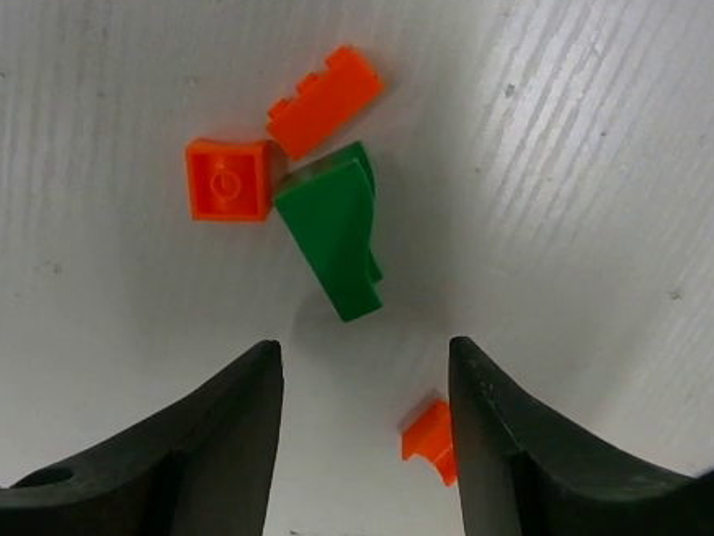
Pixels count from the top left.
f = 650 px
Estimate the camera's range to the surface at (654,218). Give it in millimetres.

144 mm.

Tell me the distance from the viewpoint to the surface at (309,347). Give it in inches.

It's about 6.4 in away.

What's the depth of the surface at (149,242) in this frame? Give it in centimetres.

15.3 cm from the camera.

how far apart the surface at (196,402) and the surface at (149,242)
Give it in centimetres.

Somewhere around 6.0 cm.

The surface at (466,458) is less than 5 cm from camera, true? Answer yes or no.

No

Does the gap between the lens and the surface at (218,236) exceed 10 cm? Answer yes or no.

Yes

